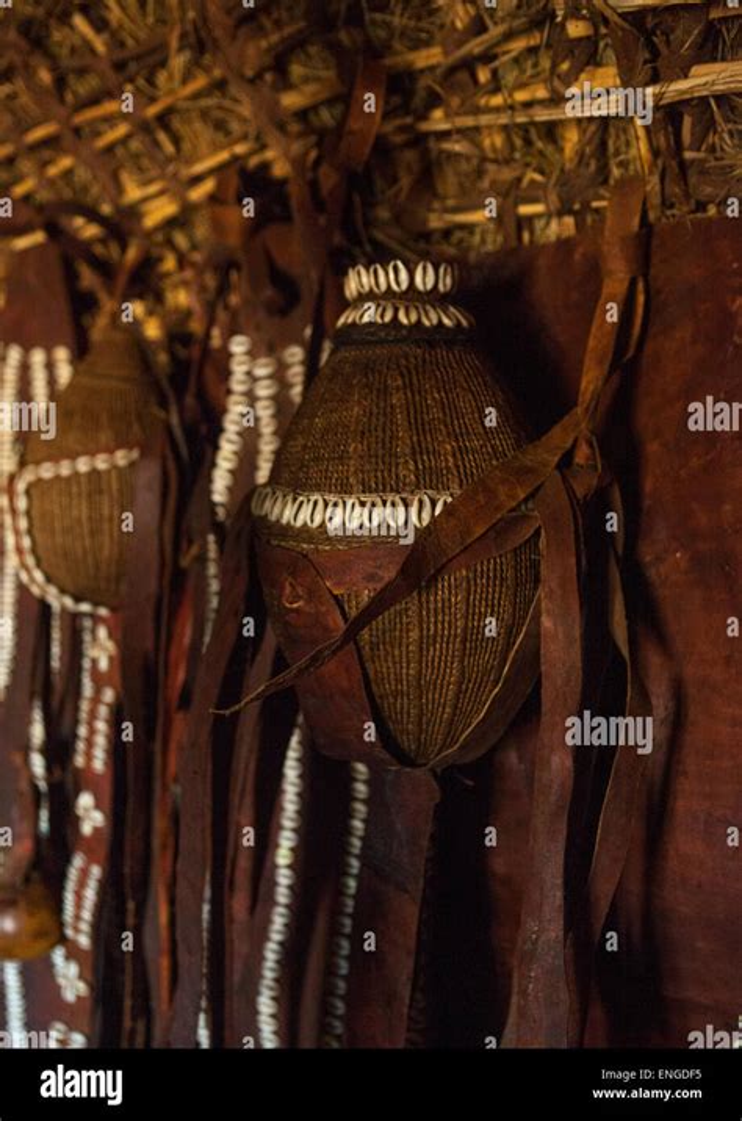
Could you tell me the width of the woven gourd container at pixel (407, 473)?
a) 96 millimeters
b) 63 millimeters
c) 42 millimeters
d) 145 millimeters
d
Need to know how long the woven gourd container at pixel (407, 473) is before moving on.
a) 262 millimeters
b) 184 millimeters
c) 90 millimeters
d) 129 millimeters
a
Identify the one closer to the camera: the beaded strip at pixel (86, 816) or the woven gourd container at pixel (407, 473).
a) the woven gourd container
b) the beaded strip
a
